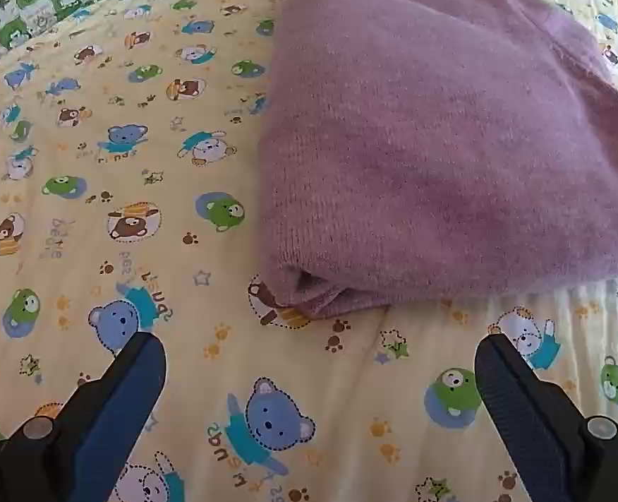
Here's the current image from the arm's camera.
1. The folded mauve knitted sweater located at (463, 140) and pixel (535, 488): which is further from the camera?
the folded mauve knitted sweater located at (463, 140)
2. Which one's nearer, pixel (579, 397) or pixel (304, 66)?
pixel (579, 397)
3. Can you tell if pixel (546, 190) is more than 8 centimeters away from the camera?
yes
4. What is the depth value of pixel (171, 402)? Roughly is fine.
17 centimeters
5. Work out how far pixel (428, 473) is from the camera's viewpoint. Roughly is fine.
15 centimeters
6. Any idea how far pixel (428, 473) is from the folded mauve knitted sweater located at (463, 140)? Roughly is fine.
14 centimeters
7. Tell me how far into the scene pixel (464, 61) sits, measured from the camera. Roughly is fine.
21 centimeters
